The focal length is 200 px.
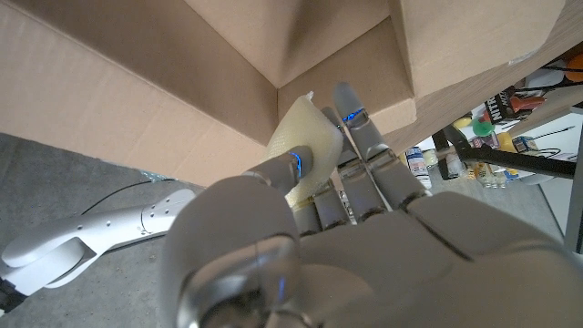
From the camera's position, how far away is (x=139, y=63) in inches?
7.37

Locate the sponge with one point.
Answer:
(305, 124)

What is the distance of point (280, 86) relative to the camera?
38.0cm

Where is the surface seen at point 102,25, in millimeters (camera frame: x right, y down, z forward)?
(-159, -114, 169)

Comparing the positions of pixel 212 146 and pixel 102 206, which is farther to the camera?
pixel 102 206

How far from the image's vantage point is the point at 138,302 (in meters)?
0.735

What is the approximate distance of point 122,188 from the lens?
2.735ft

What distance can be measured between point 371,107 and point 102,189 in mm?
1033

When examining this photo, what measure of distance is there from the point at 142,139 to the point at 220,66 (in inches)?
5.19

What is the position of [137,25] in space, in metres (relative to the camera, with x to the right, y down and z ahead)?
(-0.149, -0.130, 0.193)

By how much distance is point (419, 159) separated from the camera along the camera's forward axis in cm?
98.4

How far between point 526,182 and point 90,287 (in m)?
2.695

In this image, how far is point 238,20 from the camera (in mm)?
272

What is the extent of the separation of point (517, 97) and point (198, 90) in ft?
3.525

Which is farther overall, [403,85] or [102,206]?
[102,206]

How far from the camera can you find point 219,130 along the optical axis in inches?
10.22

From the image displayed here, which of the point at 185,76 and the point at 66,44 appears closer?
the point at 66,44

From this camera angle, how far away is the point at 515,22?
0.526ft
